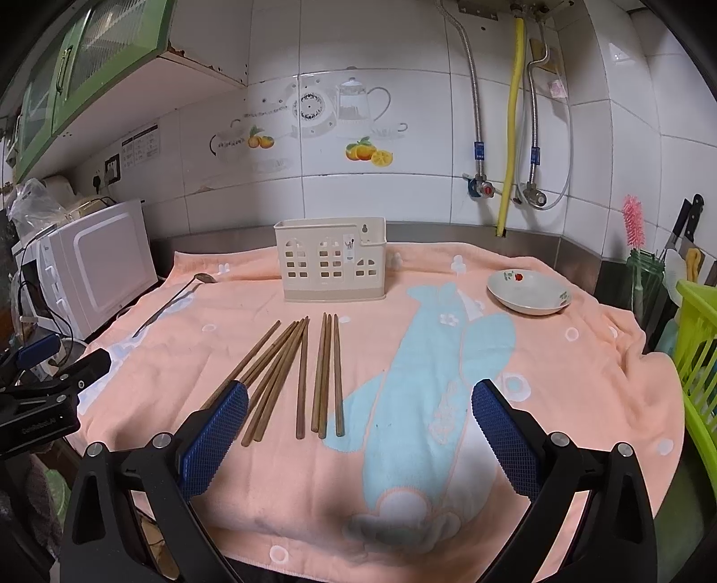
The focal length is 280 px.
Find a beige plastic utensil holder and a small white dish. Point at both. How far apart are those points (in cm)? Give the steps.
Beige plastic utensil holder: at (331, 260), depth ~ 46.9 cm
Small white dish: at (529, 292), depth ~ 49.7 cm
Offset across the image ~ 40.7 cm
Depth offset = 49.7 - 46.9 = 2.8 cm
Total distance = sqrt(offset across the image**2 + depth offset**2) = sqrt(40.7**2 + 2.8**2) = 40.8 cm
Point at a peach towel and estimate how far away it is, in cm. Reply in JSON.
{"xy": [559, 381], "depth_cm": 28.2}
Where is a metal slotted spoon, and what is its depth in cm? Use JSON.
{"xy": [204, 278], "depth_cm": 56.3}
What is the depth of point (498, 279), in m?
0.527
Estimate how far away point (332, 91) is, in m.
0.456
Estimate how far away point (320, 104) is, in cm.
47.2
